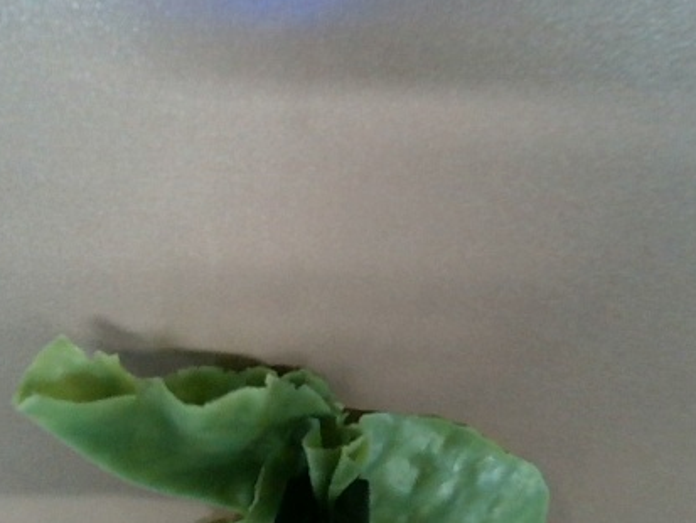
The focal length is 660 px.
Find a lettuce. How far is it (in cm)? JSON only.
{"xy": [218, 436], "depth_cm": 14.1}
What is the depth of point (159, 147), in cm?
12.5
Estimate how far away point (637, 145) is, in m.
0.13
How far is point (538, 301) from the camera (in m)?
0.15
